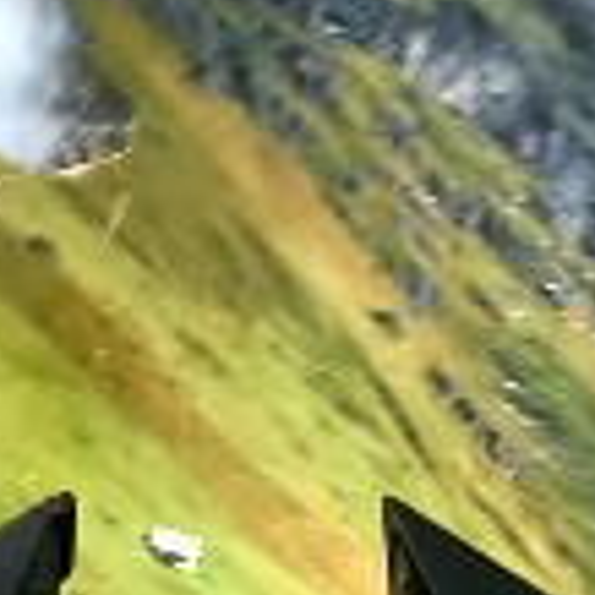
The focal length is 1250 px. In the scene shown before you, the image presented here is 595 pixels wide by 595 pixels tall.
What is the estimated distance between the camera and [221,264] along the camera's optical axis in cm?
64.4

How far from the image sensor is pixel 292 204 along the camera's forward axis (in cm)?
64.1

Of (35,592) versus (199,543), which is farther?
(199,543)

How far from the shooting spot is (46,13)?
2.335 feet

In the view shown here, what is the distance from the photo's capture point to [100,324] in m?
0.656

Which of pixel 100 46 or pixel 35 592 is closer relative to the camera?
pixel 35 592

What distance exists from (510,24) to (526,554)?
254mm

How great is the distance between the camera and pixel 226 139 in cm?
66.1

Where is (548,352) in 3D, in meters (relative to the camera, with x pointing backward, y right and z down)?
(-0.587, 0.113, 0.025)

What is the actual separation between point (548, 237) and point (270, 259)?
13.4cm

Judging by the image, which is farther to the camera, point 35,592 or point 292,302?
point 292,302

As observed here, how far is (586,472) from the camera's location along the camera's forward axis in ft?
1.864

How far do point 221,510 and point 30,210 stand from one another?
0.664 ft

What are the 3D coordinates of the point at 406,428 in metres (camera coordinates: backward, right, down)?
(-0.597, 0.051, 0.062)

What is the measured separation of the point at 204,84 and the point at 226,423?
0.601 feet

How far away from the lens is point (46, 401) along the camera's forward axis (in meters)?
0.654

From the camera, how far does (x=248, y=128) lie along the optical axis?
658mm

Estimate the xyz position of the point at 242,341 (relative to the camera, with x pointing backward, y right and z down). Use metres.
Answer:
(-0.631, -0.027, 0.022)

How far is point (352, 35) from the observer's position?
65.4 centimetres

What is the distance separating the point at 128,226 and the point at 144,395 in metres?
0.093

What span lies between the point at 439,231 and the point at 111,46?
0.709 ft
